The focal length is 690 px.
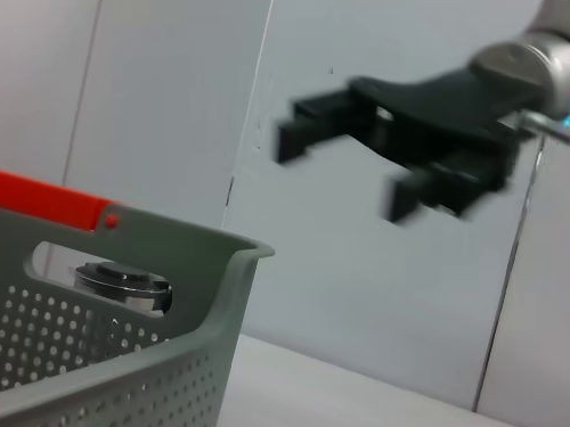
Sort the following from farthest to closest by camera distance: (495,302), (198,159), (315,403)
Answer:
(198,159) → (495,302) → (315,403)

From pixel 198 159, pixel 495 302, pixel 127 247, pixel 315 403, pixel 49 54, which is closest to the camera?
pixel 127 247

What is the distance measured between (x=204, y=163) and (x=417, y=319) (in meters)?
0.359

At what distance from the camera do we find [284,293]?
3.093 feet

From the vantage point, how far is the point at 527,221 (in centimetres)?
82.7

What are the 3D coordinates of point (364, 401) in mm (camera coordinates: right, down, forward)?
(87, 207, 775)

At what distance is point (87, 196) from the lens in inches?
17.64

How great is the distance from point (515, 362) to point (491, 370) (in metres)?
0.029

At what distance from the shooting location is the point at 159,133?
2.793ft

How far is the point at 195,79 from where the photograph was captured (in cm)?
89.0

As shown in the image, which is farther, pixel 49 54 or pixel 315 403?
pixel 315 403

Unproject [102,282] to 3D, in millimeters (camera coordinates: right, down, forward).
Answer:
(-151, 57, 567)

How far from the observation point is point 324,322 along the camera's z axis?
0.920 m

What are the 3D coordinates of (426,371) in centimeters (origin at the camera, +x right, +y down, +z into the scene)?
(17.3, 19.4, 86.7)

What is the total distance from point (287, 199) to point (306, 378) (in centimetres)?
25.1

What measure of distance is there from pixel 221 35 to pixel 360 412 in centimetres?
50.8

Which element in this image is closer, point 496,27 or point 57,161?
point 57,161

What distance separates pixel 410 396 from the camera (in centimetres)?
83.7

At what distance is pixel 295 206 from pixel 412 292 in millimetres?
190

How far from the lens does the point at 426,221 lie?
34.33 inches

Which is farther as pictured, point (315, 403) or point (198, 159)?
point (198, 159)

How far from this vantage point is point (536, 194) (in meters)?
0.824

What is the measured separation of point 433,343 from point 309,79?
14.93 inches
